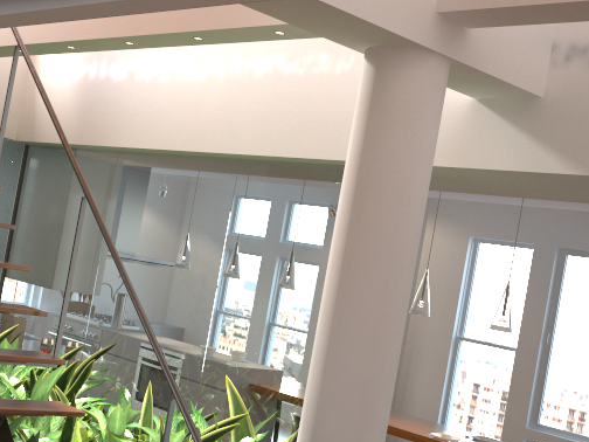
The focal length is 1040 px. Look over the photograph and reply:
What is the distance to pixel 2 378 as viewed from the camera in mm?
5103

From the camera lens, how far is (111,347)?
611cm

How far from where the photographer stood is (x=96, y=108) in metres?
6.68

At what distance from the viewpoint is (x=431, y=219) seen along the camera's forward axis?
1064 centimetres

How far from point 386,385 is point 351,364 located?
162 mm

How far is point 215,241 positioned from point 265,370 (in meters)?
0.86

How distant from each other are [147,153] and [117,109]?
349 mm

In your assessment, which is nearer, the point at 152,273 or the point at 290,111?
the point at 290,111

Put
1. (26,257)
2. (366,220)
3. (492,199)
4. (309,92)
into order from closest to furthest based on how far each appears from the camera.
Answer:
(366,220) < (309,92) < (26,257) < (492,199)

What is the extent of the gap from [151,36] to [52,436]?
1.97 metres

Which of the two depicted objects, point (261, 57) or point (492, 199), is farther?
point (492, 199)

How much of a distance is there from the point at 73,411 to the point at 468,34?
207 centimetres

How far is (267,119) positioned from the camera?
5484mm

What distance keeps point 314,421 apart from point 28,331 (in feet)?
12.6

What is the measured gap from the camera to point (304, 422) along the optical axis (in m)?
3.84

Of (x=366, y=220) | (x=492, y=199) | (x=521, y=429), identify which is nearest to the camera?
(x=366, y=220)

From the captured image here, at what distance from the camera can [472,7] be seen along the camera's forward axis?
3659mm

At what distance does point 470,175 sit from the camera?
15.7ft

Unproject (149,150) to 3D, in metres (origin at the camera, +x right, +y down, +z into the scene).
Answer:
(-0.89, -0.43, 6.29)

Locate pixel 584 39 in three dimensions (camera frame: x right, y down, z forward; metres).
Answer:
(1.16, -0.73, 4.21)

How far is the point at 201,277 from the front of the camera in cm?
589

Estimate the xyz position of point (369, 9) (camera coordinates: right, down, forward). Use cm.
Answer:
(25, -71, 354)
